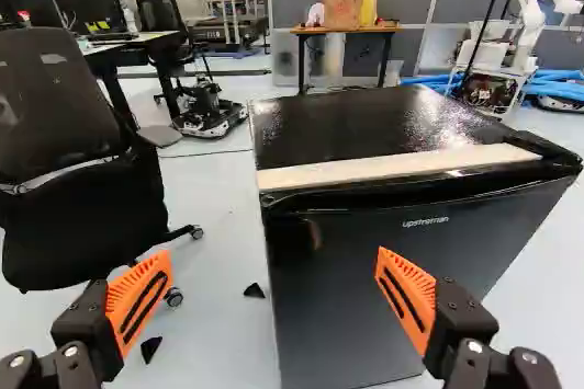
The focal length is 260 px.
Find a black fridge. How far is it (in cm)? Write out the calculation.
Pixel: (462, 218)
Edges: (266, 250), (543, 218)
Size in pixels = √((543 - 266)² + (250 - 218)²) = 279 px
Physical size ≈ 44.7 cm
Depth = focal length · physical size / size in pixels = 260 · 44.7 / 279 = 41.7 cm
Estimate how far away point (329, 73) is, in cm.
309.1
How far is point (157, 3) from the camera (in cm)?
203.5
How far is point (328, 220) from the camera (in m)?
0.353
